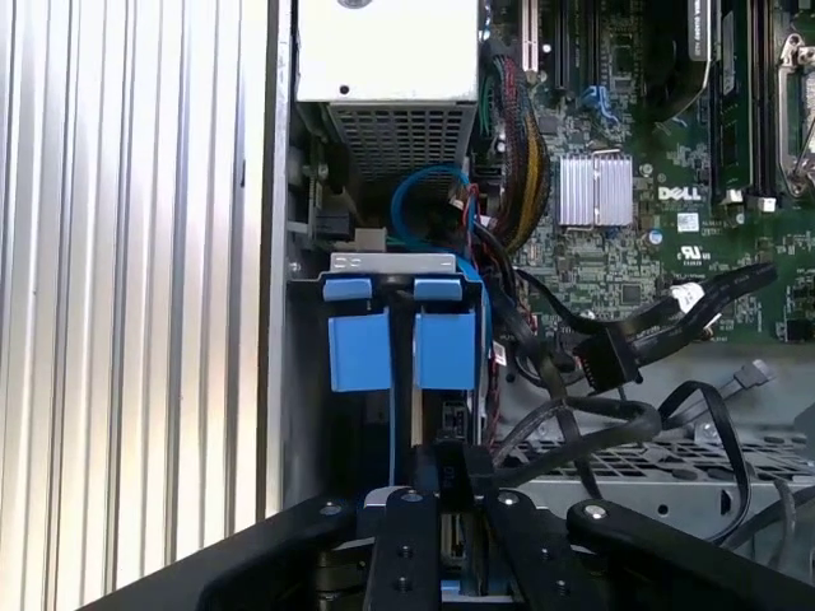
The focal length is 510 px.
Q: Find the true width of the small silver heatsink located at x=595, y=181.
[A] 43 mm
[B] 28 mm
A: A
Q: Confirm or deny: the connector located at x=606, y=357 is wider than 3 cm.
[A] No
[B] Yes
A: A
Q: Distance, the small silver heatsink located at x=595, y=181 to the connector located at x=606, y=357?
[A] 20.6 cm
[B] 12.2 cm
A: A
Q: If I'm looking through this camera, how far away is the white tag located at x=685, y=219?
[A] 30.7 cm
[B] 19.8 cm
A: A
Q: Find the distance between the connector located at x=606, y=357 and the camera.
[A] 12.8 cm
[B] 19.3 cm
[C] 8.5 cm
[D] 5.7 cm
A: A
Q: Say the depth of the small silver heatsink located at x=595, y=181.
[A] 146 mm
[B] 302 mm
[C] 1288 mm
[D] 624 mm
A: B
